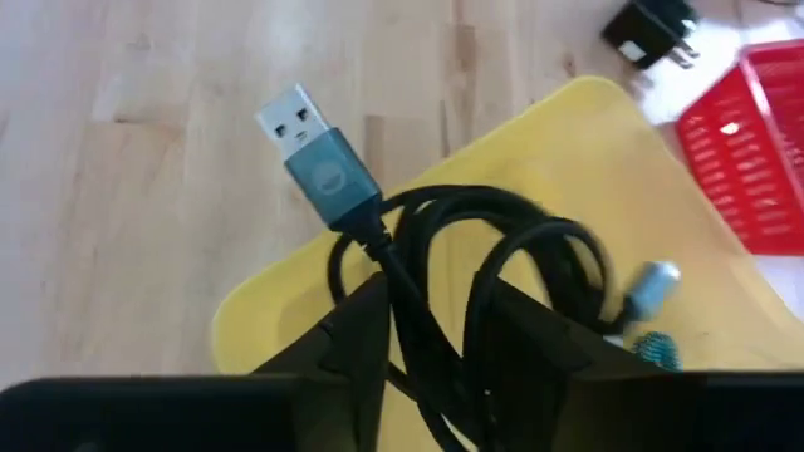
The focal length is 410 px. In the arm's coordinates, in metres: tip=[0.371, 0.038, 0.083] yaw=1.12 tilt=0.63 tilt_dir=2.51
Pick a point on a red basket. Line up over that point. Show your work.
Red basket: at (741, 126)
Spot straight below the gripper: (396, 312)
Error right in the picture ≈ 0.184 m
Error up in the picture ≈ 0.098 m
Picture right, in the arm's axes = (cos(yaw), sin(yaw)) = (cos(1.12), sin(1.12)) = (0.436, 0.900)
Picture up, in the arm's axes = (-sin(yaw), cos(yaw)) = (-0.900, 0.436)
Move = error right × picture right + error up × picture up = 0.184 × (0.436, 0.900) + 0.098 × (-0.900, 0.436) = (-0.008, 0.208) m
Goal = tip + move = (0.371, 0.038) + (-0.008, 0.208) = (0.363, 0.246) m
Distance to move = √((-0.008)² + 0.208²) = 0.208 m
Lined up to begin with (within 0.02 m)? 0.208 ≥ 0.02, so no
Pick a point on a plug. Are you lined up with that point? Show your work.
Plug: at (651, 25)
Spot straight below the gripper: (396, 312)
Error right in the picture ≈ 0.152 m
Error up in the picture ≈ 0.169 m
Picture right, in the arm's axes = (cos(yaw), sin(yaw)) = (cos(1.12), sin(1.12)) = (0.436, 0.900)
Picture up, in the arm's axes = (-sin(yaw), cos(yaw)) = (-0.900, 0.436)
Move = error right × picture right + error up × picture up = 0.152 × (0.436, 0.900) + 0.169 × (-0.900, 0.436) = (-0.086, 0.210) m
Goal = tip + move = (0.371, 0.038) + (-0.086, 0.210) = (0.285, 0.248) m
Distance to move = √((-0.086)² + 0.210²) = 0.227 m
Lined up (within 0.02 m)? 0.227 ≥ 0.02, so no
